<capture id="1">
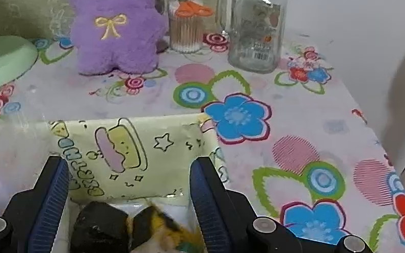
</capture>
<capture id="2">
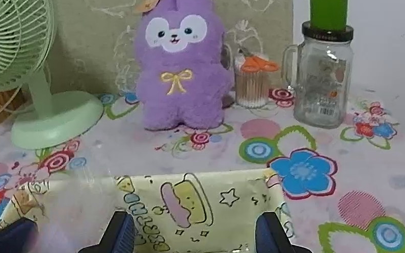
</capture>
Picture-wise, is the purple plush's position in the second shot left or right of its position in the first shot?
Right
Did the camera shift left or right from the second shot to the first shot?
Right
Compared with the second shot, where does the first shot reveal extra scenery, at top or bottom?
Bottom
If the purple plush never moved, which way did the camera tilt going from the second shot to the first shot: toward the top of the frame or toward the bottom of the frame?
Toward the bottom of the frame
